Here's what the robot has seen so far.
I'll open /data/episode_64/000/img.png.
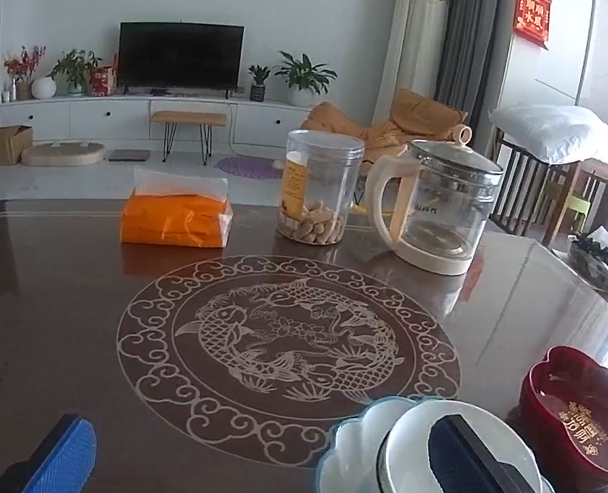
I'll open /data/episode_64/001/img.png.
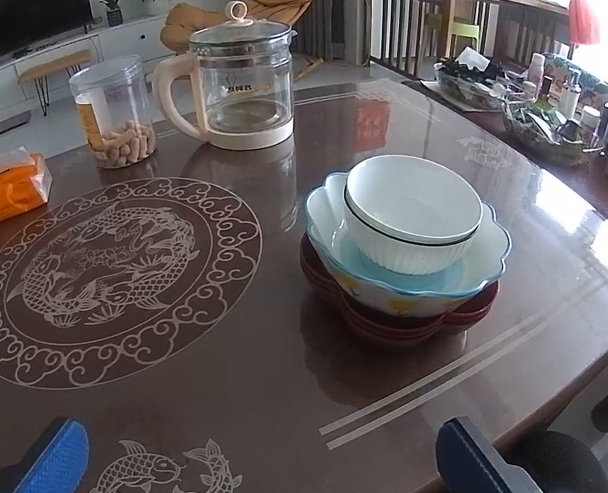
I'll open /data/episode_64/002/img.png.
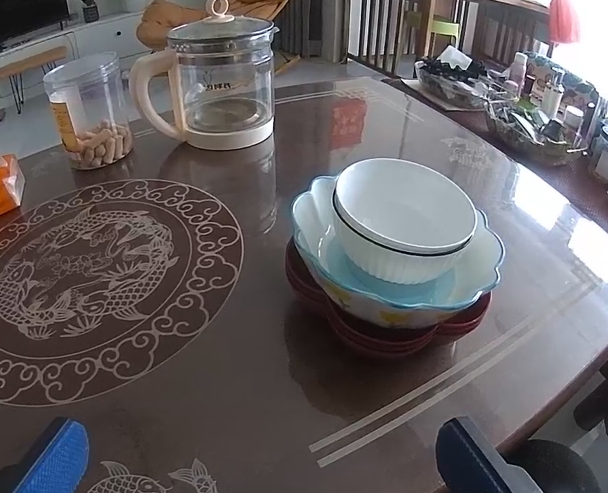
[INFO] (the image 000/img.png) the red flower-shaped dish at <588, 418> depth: 33.5 centimetres
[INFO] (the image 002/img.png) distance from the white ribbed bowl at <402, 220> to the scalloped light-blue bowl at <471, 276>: 6.9 centimetres
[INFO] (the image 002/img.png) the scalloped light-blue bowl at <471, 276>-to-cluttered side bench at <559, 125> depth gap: 48.4 centimetres
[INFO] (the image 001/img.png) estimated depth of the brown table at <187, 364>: 32.7 centimetres
